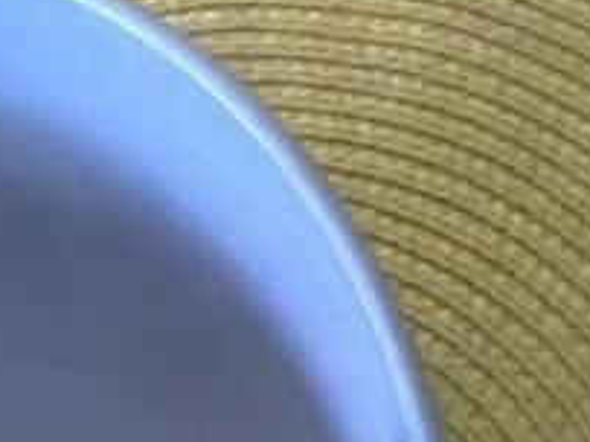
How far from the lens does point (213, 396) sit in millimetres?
128

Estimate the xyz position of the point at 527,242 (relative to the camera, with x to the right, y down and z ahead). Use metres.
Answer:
(0.041, 0.004, 0.166)

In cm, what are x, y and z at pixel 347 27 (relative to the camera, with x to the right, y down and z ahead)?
(1.0, -3.6, 18.6)

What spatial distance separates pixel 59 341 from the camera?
0.135 m

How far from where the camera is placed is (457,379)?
0.523 ft

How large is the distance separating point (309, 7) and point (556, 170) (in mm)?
57

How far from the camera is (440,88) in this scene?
179 mm

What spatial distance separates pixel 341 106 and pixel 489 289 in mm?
45

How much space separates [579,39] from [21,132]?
0.345 ft

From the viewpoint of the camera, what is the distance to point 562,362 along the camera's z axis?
0.518 ft

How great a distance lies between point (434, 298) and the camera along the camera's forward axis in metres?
0.165

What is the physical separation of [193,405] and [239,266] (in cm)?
2.3

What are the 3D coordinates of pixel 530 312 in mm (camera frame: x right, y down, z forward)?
(41, 16, 162)

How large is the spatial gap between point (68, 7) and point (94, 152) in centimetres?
2.2

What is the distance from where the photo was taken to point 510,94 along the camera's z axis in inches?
6.93

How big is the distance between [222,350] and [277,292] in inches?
0.56

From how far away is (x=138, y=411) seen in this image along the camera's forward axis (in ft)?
0.436

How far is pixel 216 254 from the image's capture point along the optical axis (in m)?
0.122
